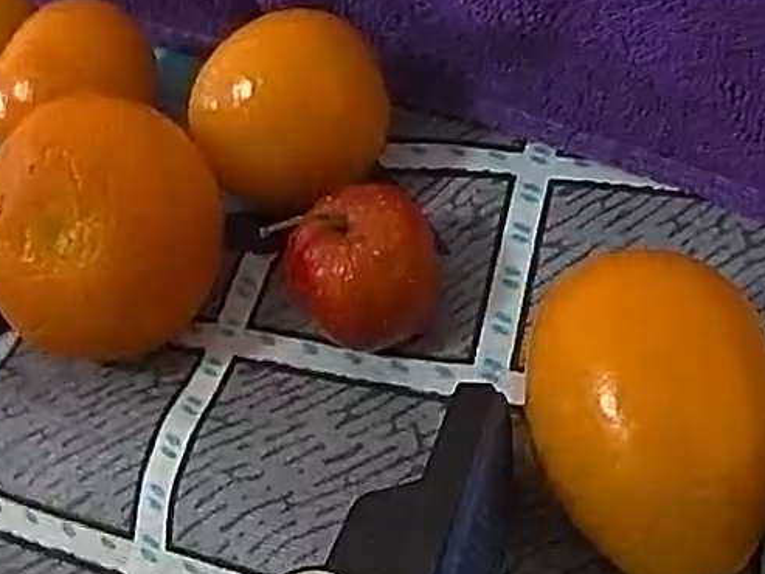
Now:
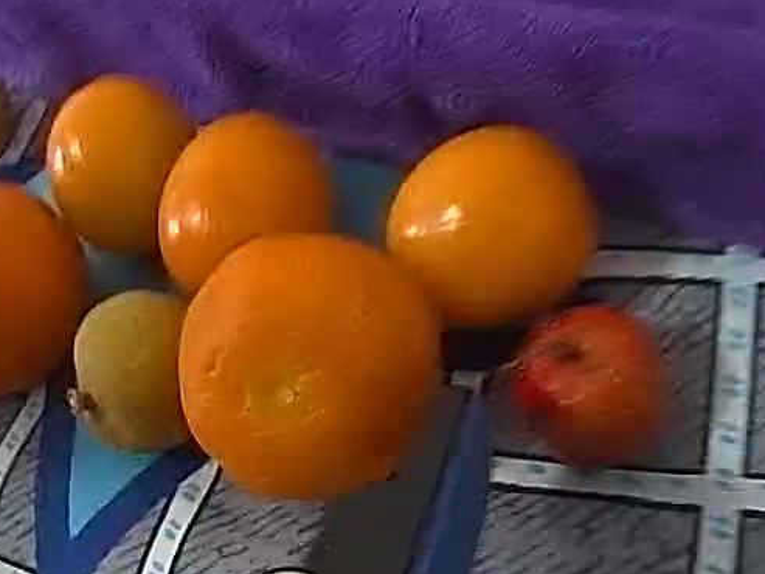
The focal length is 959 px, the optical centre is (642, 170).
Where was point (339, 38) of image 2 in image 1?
out of view
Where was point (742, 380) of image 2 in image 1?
[521, 273]
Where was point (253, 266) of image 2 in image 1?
[47, 119]
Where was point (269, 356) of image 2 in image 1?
[50, 205]
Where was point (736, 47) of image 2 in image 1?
out of view
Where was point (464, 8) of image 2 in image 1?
out of view
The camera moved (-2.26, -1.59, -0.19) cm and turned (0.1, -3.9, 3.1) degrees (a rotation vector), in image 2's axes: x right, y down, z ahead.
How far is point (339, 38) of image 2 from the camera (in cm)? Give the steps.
Same point in image 1: out of view, so can't triangulate
Depth ≈ 15.8 cm
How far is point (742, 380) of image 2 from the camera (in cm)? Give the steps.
Same point in image 1: (521, 273)
Lens distortion: small
Without the rotation = (521, 273) rotated by (-0.1, 3.9, -3.1) degrees = (593, 279)
Parallax in x = 593 - 742 = -149 px
Pixels from centre = 593 - 642 = -49 px
Depth = (focal length * move right - pixels from centre * move ahead) / parallax = (959 * (-2.26) - (-49) * (-0.19)) / (-149) = (-2167.34 - 9.31) / (-149) = -2176.65 / (-149) = 14.6 cm
